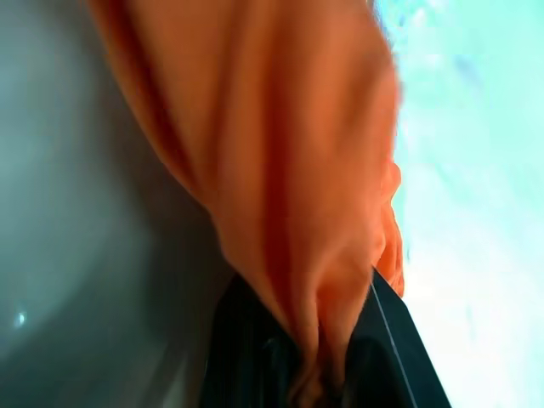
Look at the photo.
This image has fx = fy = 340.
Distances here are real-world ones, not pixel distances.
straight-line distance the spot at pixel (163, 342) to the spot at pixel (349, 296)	4.4 cm
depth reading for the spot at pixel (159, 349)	7.6 cm
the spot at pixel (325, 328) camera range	6.3 cm
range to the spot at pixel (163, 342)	7.6 cm
